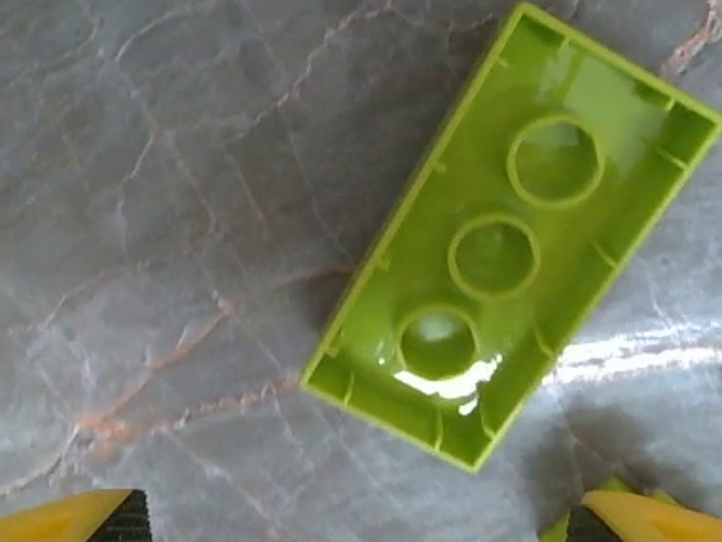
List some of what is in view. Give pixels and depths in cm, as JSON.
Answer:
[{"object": "lime brick", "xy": [514, 232], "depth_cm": 10.7}]

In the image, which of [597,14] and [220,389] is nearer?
[597,14]

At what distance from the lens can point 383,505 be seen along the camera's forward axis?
0.138m

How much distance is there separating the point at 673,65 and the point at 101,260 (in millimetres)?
95

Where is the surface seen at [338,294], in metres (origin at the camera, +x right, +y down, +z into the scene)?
(-0.004, 0.004, 0.124)

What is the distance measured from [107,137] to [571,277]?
7.5 cm

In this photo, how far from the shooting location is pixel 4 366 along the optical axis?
0.437 ft

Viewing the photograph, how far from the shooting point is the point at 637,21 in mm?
106

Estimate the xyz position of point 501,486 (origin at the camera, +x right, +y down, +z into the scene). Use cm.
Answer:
(2.5, 3.9, 13.5)

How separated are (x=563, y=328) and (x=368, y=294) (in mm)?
29

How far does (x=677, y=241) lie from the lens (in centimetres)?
11.7

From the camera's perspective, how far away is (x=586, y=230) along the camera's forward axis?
0.108 meters

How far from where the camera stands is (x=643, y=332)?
123 mm

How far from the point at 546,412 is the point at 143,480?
7.5cm

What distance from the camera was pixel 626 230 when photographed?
0.105 m

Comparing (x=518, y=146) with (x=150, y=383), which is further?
(x=150, y=383)

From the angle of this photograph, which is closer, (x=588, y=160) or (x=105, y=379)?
(x=588, y=160)

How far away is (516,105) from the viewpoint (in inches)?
3.98
